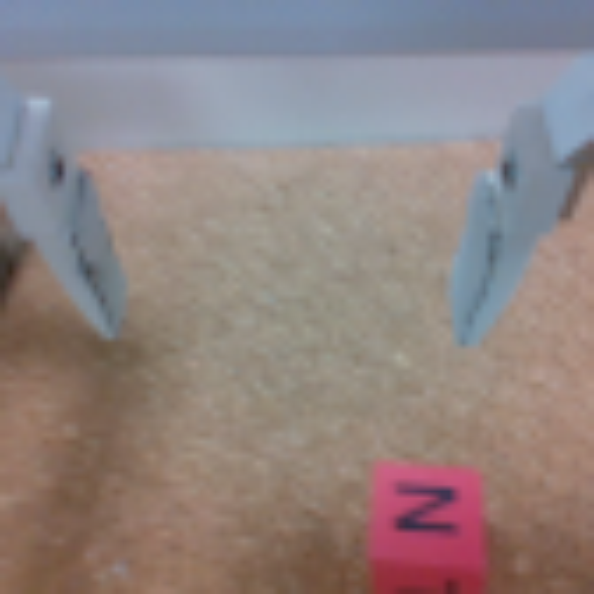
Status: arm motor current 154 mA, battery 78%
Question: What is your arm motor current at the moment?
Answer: 154 mA

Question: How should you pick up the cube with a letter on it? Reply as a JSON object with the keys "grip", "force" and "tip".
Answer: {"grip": "pinch two opposite side faces", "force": "gentle but firm", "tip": "line the fingers up with the flat sides before closing"}

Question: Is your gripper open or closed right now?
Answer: It's open

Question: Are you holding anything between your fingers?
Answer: No, there is nothing between the fingers.

Question: In terms of distance from the camera, does the spot at 456,399 exceed the block at 420,533? True or false?
Answer: true

